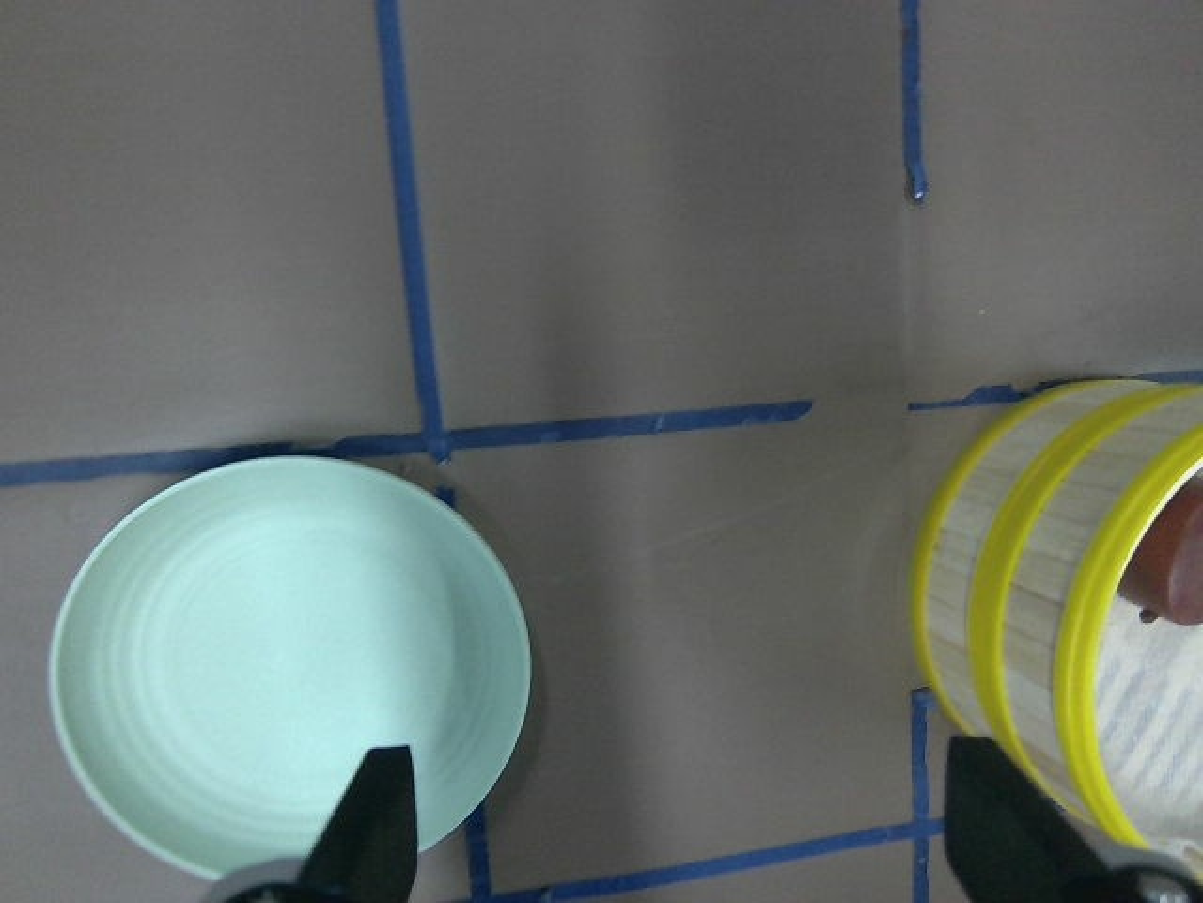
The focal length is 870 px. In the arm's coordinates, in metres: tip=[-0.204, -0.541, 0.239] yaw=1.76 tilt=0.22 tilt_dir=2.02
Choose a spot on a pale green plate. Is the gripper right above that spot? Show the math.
Pale green plate: at (290, 616)
Spot straight below the gripper: (519, 544)
Error right in the image ≈ -0.106 m
Error up in the image ≈ -0.029 m
Image right, in the arm's axes = (cos(yaw), sin(yaw)) = (cos(1.76), sin(1.76)) = (-0.188, 0.982)
Image up, in the arm's axes = (-sin(yaw), cos(yaw)) = (-0.982, -0.188)
Move = error right × image right + error up × image up = -0.106 × (-0.188, 0.982) + (-0.029) × (-0.982, -0.188) = (0.048, -0.099) m
New position = tip + move = (-0.204, -0.541) + (0.048, -0.099) = (-0.156, -0.640) m
Length of the move = √(0.048² + (-0.099)²) = 0.110 m
Lined up (within 0.02 m)? 0.110 ≥ 0.02, so no
